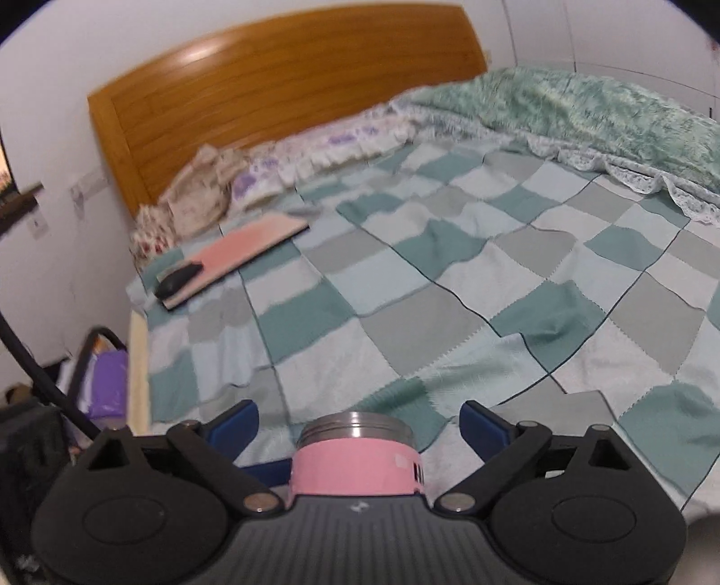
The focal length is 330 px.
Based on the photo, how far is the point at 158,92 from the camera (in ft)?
2.447

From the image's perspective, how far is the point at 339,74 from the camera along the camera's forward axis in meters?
1.014

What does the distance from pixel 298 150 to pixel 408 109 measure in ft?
1.207

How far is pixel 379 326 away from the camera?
1.115 feet

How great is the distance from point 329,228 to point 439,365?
345 mm

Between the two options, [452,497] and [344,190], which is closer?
[452,497]

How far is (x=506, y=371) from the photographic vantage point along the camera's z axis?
10.10 inches

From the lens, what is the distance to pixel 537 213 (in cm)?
43.7

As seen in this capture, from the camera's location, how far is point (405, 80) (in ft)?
3.765

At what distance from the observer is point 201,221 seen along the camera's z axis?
75.0cm

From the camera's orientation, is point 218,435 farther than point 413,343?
No

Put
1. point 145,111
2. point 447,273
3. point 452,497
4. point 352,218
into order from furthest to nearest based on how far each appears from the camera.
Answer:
1. point 145,111
2. point 352,218
3. point 447,273
4. point 452,497

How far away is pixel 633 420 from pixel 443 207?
41.2 cm

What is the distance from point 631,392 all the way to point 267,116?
1229 mm

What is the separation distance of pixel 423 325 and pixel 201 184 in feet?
2.536

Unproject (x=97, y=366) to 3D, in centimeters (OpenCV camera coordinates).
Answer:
(-36.0, 5.8, 34.5)

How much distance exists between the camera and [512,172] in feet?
1.765

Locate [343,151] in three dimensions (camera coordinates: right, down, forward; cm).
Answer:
(-5.0, -44.0, 77.0)

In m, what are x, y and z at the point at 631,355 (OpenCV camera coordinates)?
(0.238, 0.028, 0.226)

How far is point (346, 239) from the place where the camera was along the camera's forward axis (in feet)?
1.620

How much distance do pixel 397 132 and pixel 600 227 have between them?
627mm

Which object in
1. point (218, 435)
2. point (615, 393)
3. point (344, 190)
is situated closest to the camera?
point (218, 435)

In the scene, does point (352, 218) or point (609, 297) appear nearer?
point (609, 297)
